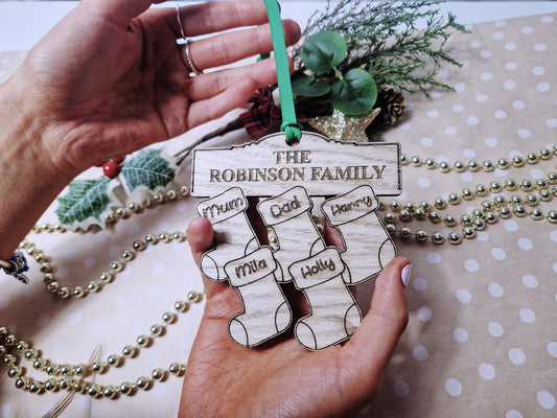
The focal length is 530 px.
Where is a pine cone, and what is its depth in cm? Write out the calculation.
Position in the image: (390, 106)
Edges: (390, 87), (390, 124)
Span in the image = 124 - 87 = 37 px
Physical span ≈ 2.3 cm
Depth = focal length · physical span / span in the image = 530 · 2.3 / 37 = 32.9 cm
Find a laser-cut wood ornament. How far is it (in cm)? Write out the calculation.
Position in the image: (296, 230)
Edges: (283, 330), (306, 132)
Span in the image = √((306 - 283)² + (330 - 132)²) = 199 px
Physical span ≈ 9.4 cm
Depth = focal length · physical span / span in the image = 530 · 9.4 / 199 = 25.0 cm
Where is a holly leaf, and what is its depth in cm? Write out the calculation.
Position in the image: (85, 203)
Edges: (59, 219), (114, 181)
Span in the image = √((114 - 59)² + (219 - 181)²) = 67 px
Physical span ≈ 4.1 cm
Depth = focal length · physical span / span in the image = 530 · 4.1 / 67 = 32.4 cm
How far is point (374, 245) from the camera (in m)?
0.244
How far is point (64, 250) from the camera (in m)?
0.320
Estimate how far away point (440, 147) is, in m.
0.322
